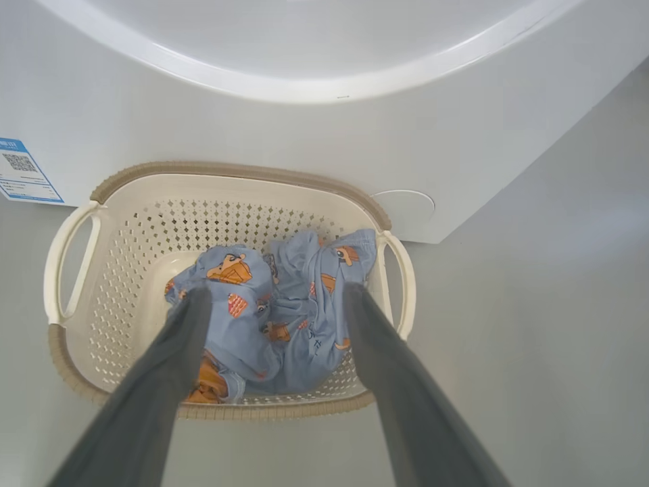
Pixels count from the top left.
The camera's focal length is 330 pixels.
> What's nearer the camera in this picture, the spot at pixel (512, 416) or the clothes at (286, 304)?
The clothes at (286, 304).
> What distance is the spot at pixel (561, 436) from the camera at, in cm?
About 44.2 centimeters.
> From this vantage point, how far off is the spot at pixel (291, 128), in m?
About 0.292 meters.
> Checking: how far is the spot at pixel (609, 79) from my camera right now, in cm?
About 27.0 centimeters.
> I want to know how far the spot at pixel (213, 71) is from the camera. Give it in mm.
About 248 millimeters.
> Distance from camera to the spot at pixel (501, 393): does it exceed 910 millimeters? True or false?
False.
